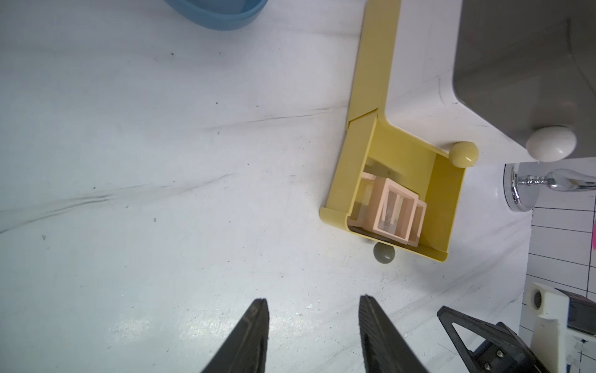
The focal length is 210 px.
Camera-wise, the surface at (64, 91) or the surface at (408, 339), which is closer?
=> The surface at (64, 91)
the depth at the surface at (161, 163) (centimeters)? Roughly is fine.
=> Approx. 20cm
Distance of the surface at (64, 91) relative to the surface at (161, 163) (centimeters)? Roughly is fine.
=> Approx. 8cm
